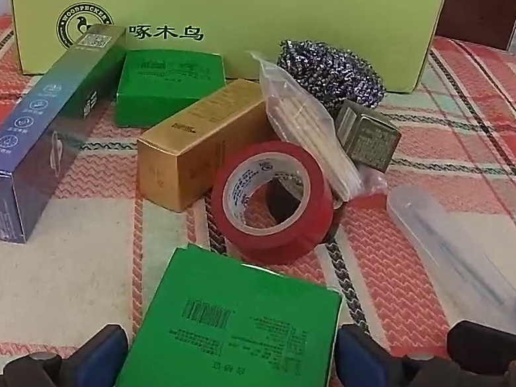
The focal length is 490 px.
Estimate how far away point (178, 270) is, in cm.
15.8
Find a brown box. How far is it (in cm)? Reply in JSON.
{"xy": [184, 150], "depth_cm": 20.1}
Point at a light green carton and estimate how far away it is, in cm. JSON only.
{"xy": [232, 3], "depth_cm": 27.7}
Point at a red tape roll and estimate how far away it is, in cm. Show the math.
Pixel: (272, 245)
Edge pixels: (243, 151), (303, 255)
Apparent size = sqrt((303 - 243)^2 + (255 - 151)^2) = 120 px
Physical size ≈ 4.9 cm
Distance = focal length * physical size / apparent size = 490 * 4.9 / 120 = 20.0 cm
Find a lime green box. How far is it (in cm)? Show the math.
Pixel: (232, 350)
Edge pixels: (139, 328), (327, 382)
Apparent size = sqrt((327 - 139)^2 + (382 - 328)^2) = 196 px
Physical size ≈ 5.7 cm
Distance = focal length * physical size / apparent size = 490 * 5.7 / 196 = 14.2 cm
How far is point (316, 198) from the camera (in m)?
0.18
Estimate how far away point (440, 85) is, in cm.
35.7
